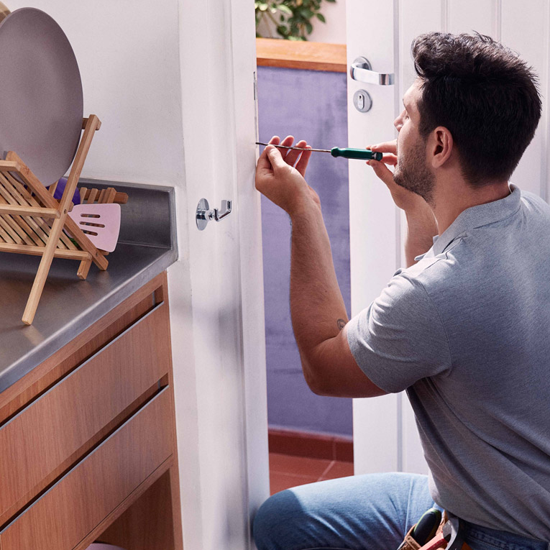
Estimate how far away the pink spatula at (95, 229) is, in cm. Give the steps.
Endpoints: (69, 214), (120, 214)
True span ≈ 8.6 cm
Span in pixels = 120 − 69 = 51 px
Focal length ≈ 1150 px
Depth = focal length × true span / span in pixels = 1150 × 8.6 / 51 = 193.9 cm
